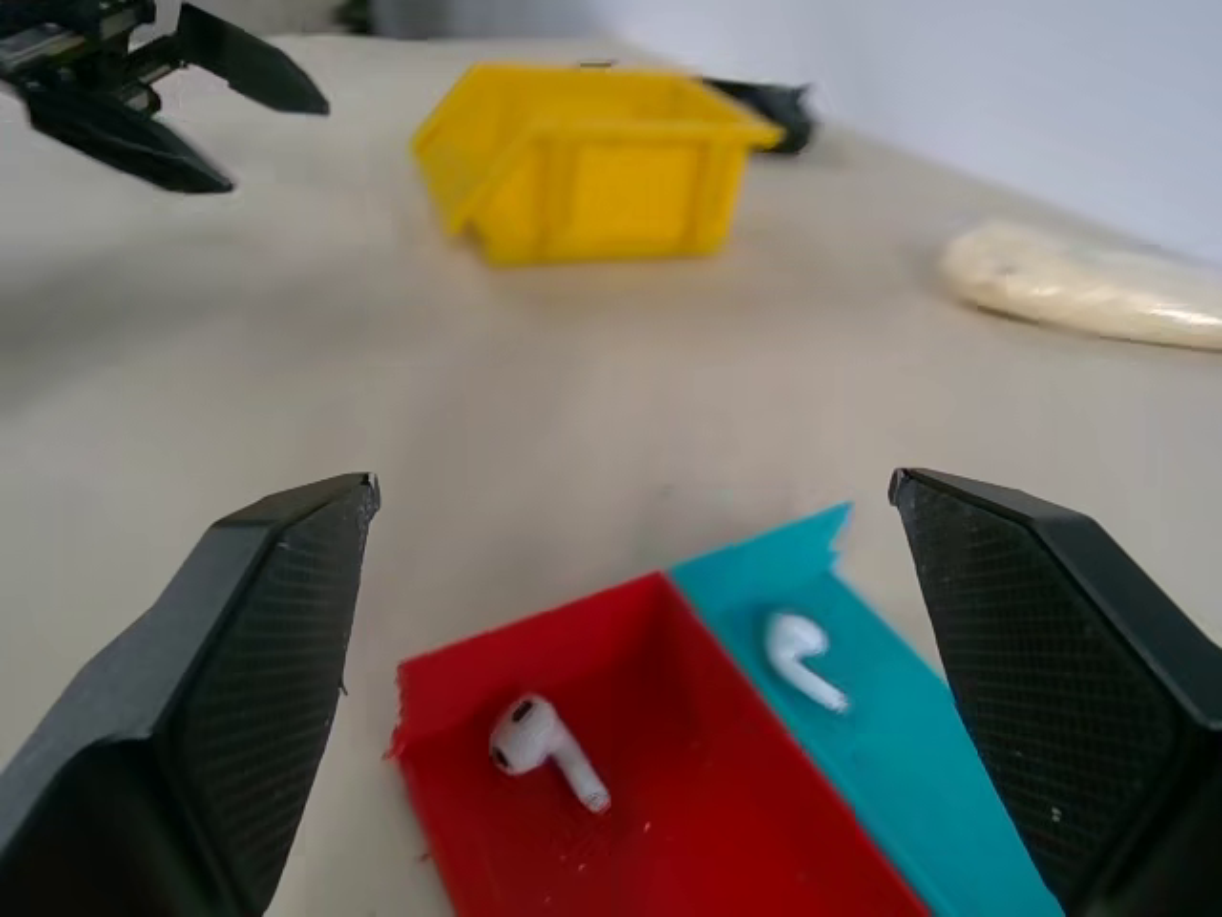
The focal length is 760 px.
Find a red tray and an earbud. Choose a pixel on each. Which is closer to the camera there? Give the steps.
Red tray: at (728, 791), depth ~ 19.0 cm
Earbud: at (795, 639), depth ~ 21.4 cm
Compare the depths: 19.0 < 21.4
Answer: red tray
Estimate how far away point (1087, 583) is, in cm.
6.6
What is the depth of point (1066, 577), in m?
0.068
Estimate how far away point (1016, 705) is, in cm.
7.5
